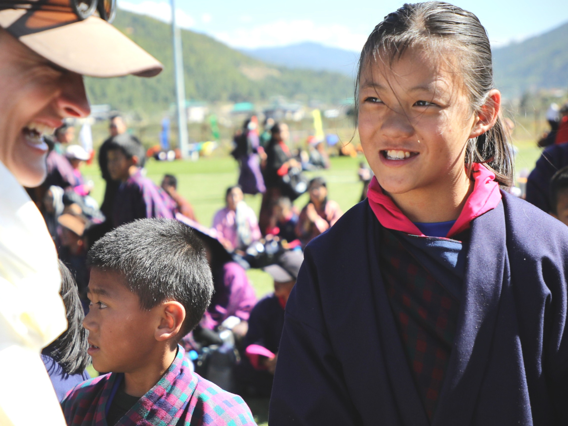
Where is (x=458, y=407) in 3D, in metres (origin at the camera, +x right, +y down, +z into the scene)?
(0.40, 0.45, 1.48)

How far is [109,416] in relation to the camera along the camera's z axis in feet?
6.60

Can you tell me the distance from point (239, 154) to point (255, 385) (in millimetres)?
7500

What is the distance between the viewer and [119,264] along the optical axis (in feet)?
7.08

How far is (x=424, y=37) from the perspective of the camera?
161cm

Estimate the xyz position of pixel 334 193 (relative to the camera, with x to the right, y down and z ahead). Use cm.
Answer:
(122, -47, 1528)

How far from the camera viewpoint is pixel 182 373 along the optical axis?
2008 mm

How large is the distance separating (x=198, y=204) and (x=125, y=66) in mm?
13574

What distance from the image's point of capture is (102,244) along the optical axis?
2278 mm

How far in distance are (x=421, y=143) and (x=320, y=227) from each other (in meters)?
5.79

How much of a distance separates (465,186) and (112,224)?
3918 mm

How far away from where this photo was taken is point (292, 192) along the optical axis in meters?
9.38

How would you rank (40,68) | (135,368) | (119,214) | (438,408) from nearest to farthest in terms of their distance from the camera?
(40,68) → (438,408) → (135,368) → (119,214)

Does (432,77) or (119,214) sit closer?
(432,77)

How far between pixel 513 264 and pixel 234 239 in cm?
658

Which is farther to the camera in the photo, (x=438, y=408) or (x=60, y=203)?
(x=60, y=203)

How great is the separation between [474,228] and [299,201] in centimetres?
1200

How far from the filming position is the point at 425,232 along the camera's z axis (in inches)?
66.7

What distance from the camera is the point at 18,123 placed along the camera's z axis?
0.96 m

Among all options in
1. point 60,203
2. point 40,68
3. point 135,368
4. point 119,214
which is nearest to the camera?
point 40,68

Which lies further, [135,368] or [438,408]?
[135,368]

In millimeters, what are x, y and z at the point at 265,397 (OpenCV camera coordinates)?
(-132, 1302, 4419)

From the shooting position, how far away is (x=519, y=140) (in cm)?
2926
